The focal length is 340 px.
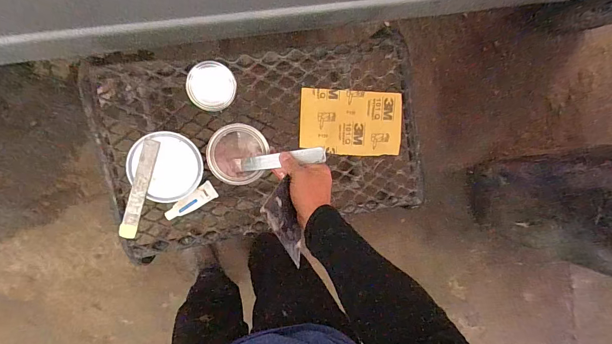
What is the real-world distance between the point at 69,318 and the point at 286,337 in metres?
1.03

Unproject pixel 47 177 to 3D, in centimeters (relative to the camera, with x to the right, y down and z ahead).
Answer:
(-83.9, 1.9, 109.1)

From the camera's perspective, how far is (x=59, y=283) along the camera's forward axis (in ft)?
3.67

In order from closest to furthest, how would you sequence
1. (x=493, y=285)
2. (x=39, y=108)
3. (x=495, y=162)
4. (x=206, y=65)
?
(x=206, y=65)
(x=39, y=108)
(x=495, y=162)
(x=493, y=285)

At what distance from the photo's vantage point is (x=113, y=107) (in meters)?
0.64

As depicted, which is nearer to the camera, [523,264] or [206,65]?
[206,65]

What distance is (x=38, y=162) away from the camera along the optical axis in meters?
1.08

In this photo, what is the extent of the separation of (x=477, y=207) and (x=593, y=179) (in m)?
0.47

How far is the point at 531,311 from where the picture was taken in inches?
57.96

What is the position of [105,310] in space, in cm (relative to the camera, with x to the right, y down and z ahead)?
(-67.7, 46.8, 113.7)

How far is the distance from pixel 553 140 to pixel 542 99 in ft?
0.86

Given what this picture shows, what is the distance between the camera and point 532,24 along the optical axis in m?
1.21

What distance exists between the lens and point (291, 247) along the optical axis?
0.49m

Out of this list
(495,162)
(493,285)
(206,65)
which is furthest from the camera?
(493,285)

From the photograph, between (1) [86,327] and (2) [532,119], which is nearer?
(1) [86,327]

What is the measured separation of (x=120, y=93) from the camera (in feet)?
2.11

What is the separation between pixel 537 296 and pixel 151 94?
1713 mm

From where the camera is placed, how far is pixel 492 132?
1453mm

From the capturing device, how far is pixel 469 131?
1.34 metres

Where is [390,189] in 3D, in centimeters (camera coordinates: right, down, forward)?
(19.4, 3.9, 77.1)

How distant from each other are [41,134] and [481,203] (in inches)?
61.73

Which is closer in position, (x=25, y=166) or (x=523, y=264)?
(x=25, y=166)

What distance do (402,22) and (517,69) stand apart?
20.30 inches
